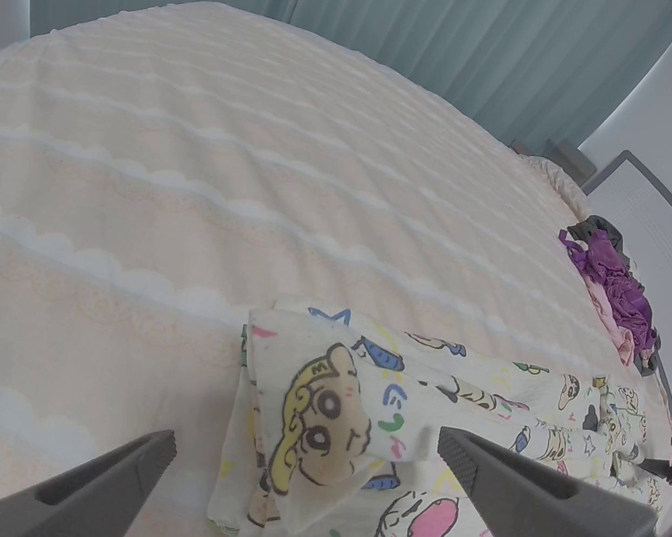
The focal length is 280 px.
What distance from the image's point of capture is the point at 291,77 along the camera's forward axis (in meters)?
0.393

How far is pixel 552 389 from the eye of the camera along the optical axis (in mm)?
210

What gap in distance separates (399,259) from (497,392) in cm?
12.2

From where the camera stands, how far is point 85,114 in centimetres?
16.6

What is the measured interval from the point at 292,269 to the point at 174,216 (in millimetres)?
76

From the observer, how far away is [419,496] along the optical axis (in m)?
0.100

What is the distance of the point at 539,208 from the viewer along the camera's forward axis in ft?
2.128

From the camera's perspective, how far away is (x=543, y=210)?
0.667 m

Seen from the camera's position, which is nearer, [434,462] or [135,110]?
[434,462]

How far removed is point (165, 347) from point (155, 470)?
0.053 meters

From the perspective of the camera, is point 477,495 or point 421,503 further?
point 421,503

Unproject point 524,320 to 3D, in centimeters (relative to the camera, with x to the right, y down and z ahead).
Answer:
(19.9, 5.0, 26.2)

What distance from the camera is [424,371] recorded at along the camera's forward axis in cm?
11.4

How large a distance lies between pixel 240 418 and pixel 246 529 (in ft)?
0.142

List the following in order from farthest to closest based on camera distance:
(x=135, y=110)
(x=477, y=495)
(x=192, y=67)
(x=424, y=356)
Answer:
(x=192, y=67) → (x=135, y=110) → (x=424, y=356) → (x=477, y=495)

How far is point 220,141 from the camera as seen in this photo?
21.0 cm

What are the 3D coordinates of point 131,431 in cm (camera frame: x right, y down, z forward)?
(-7.6, 6.0, 7.8)

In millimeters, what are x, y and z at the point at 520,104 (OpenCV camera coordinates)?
(985, -879, 1247)

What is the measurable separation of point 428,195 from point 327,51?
0.624m

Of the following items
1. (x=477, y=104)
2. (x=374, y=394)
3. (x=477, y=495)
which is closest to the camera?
(x=477, y=495)

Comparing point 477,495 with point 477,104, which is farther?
point 477,104

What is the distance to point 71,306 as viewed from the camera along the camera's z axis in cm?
9.1

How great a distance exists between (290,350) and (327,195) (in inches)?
6.50
